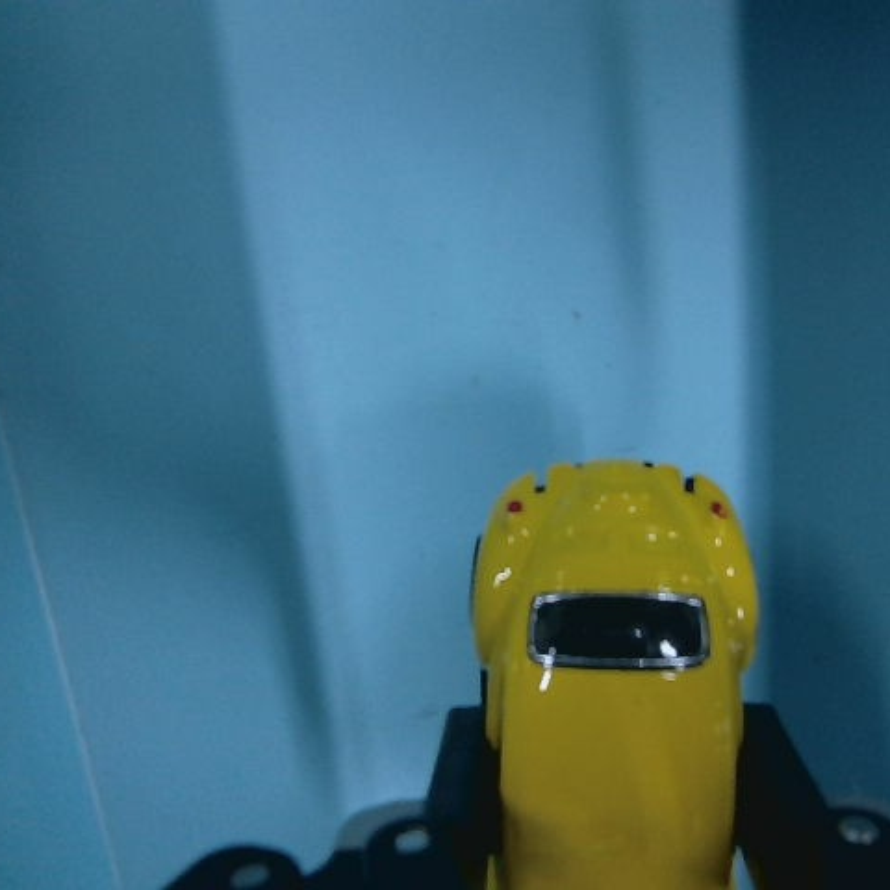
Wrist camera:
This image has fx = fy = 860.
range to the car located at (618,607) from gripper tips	57 millimetres.
